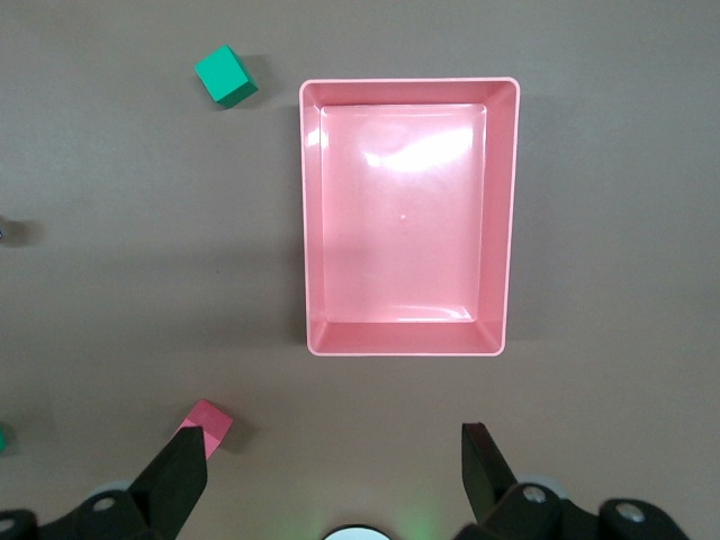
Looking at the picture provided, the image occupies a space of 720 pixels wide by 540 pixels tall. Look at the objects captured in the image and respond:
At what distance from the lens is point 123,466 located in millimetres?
699

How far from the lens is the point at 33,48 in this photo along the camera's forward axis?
56.8 cm

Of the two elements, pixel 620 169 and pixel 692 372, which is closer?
pixel 620 169

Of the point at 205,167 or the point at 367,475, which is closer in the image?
the point at 205,167

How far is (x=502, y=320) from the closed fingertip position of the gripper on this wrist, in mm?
412

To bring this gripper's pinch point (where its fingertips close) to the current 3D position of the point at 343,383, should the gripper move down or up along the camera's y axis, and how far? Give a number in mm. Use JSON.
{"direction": "down", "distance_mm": 107}

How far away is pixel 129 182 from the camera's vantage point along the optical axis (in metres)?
0.60

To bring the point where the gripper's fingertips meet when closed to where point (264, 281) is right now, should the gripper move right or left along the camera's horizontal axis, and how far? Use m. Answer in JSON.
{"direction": "left", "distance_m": 0.129}

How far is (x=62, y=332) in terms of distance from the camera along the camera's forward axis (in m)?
0.65

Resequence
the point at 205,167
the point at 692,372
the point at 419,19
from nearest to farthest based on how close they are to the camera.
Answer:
the point at 419,19 < the point at 205,167 < the point at 692,372

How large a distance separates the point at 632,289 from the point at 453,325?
25.6 centimetres

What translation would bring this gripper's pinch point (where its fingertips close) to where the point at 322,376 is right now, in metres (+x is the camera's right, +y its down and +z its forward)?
(-0.050, 0.097, 0.489)

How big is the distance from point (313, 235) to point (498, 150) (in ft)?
0.83

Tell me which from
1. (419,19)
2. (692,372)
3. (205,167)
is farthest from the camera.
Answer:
(692,372)

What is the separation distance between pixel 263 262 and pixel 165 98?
254 millimetres

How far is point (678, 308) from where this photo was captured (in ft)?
2.01

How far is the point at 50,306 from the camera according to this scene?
0.64m

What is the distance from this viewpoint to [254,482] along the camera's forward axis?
2.285 ft

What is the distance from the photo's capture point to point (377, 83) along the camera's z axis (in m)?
0.49

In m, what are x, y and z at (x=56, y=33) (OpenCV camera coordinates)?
(-0.399, -0.311, 0.563)

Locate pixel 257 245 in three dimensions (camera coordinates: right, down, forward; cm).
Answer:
(-14.9, -3.7, 61.4)

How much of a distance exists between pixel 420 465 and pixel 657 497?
0.38 m

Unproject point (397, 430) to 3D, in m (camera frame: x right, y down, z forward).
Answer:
(0.054, 0.243, 0.667)

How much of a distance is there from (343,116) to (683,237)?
49.1cm

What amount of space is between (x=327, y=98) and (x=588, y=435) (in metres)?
0.62

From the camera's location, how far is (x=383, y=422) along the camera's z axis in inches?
26.19

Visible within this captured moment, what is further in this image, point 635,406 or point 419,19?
point 635,406
